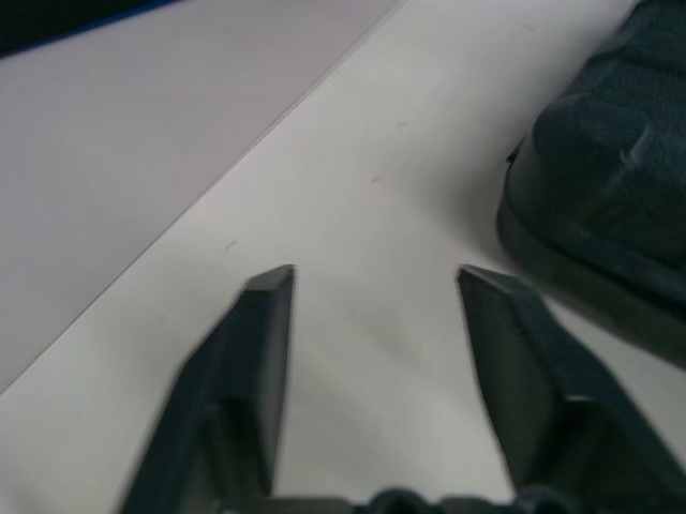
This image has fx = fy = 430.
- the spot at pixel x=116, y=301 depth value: 17.4 centimeters
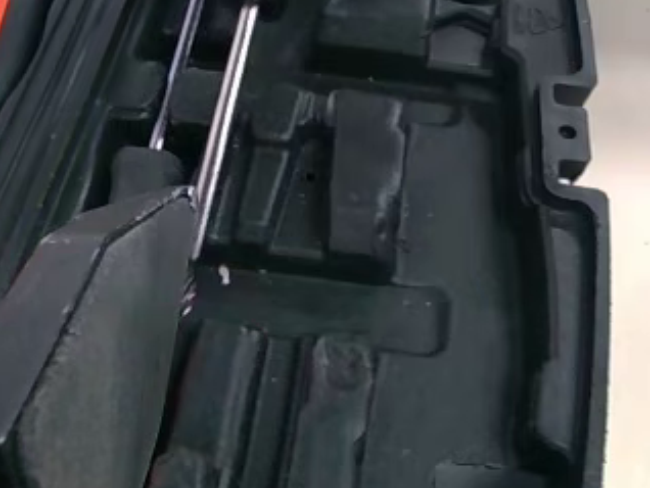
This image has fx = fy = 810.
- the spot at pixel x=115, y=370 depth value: 7.8 centimeters
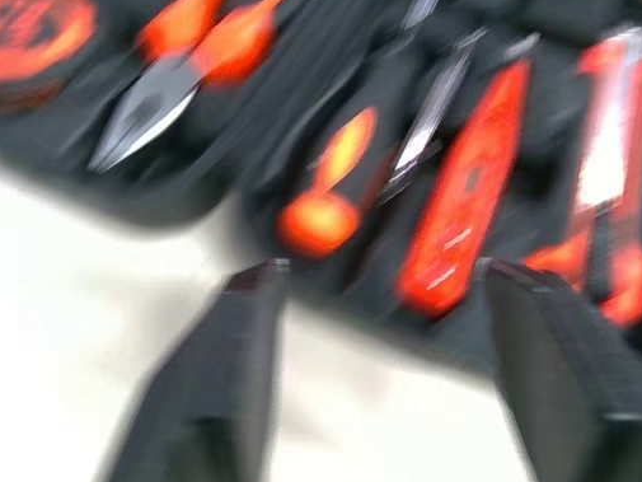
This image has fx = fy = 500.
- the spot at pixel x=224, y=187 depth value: 15.9 centimeters
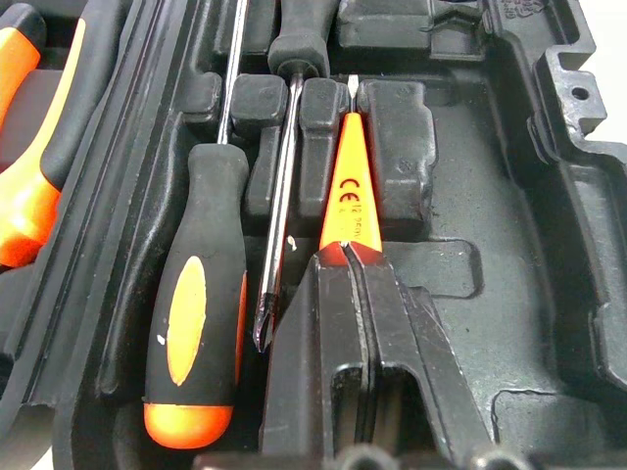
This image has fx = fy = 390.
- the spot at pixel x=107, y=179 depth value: 11.0 centimeters
